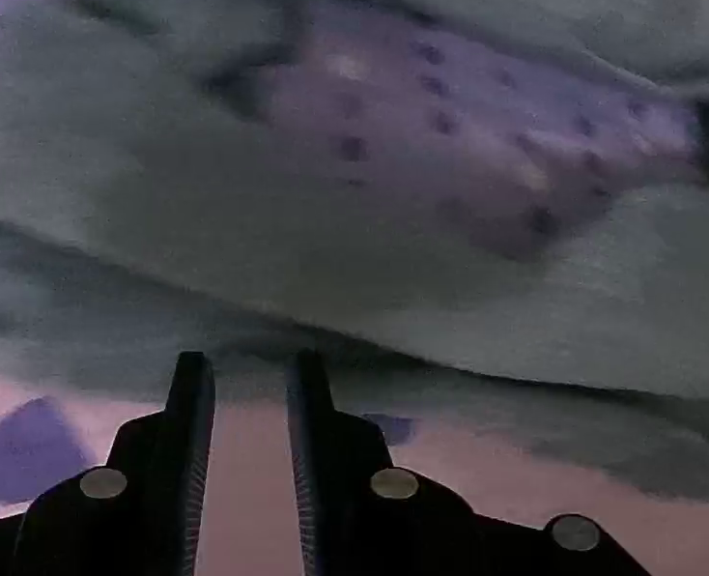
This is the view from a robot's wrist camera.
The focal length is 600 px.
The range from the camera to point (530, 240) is 25.2 cm.
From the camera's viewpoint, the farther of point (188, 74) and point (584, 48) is point (584, 48).
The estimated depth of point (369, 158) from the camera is 24.3 cm.
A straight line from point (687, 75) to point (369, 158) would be 19.1 cm long.
